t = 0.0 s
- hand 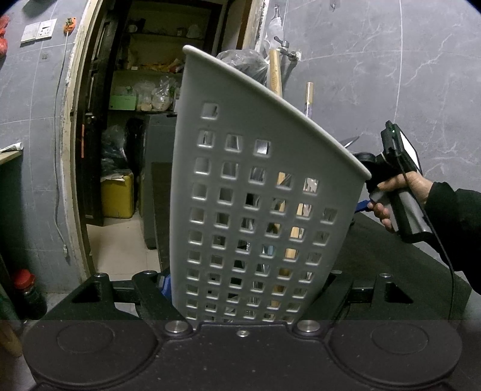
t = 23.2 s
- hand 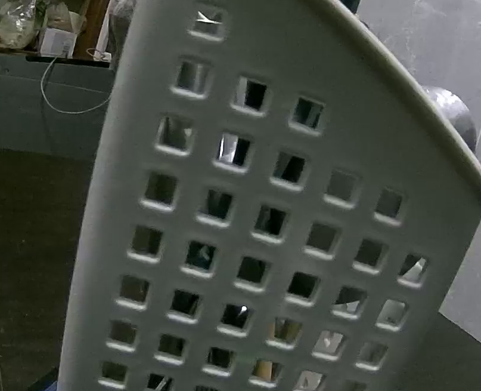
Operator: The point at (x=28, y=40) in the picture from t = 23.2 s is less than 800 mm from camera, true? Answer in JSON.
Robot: {"value": false}
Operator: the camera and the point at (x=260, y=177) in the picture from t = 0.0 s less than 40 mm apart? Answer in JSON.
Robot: {"value": false}
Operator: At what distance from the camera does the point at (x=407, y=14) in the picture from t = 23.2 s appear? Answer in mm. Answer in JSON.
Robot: {"value_mm": 616}
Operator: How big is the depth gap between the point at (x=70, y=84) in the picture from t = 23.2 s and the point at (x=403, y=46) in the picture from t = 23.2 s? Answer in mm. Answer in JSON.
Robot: {"value_mm": 528}
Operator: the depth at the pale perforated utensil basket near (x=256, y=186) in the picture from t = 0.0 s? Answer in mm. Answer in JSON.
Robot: {"value_mm": 83}
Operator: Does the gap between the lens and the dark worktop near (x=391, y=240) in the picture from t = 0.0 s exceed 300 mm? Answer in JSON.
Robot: {"value": true}
